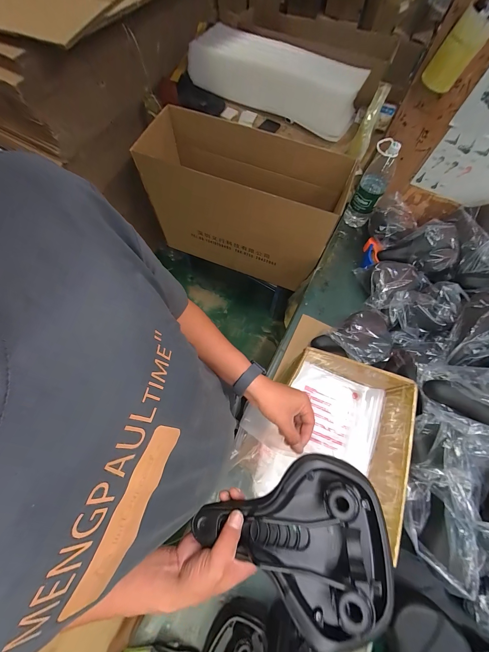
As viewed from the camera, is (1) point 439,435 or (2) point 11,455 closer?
(2) point 11,455

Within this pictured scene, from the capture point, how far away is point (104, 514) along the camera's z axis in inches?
7.86

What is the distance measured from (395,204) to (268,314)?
92.7 cm

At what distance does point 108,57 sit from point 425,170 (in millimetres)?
1306

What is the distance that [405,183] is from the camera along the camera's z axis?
950mm

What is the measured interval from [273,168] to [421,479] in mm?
1216

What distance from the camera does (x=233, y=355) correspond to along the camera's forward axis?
0.458 metres

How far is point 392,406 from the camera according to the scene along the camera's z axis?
0.704 meters

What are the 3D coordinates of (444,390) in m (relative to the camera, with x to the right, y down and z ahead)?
(0.472, 0.151, 0.593)

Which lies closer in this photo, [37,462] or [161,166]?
[37,462]

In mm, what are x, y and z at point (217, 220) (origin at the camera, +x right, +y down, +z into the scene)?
(-118, -456, 1092)

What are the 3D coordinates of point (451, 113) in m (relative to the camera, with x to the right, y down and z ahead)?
(0.588, -0.605, 0.717)

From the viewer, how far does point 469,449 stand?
549 millimetres

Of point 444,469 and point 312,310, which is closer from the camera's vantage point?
point 444,469

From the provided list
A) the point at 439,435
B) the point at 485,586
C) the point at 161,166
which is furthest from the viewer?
the point at 161,166

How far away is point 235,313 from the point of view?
173.9 centimetres

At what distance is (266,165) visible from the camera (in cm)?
110.5

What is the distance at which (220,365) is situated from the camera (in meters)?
0.457

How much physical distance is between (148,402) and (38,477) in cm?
8.2

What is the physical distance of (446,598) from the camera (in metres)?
0.649

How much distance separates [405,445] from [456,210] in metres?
0.856

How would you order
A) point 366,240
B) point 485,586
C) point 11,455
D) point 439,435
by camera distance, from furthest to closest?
point 366,240
point 485,586
point 439,435
point 11,455

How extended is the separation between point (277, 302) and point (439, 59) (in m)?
1.157
